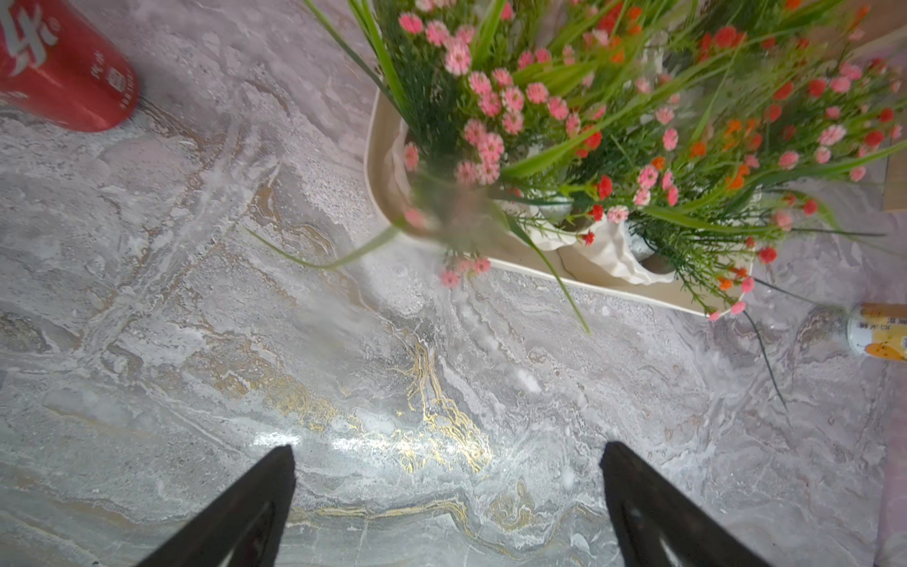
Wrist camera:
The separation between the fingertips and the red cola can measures 285 mm.
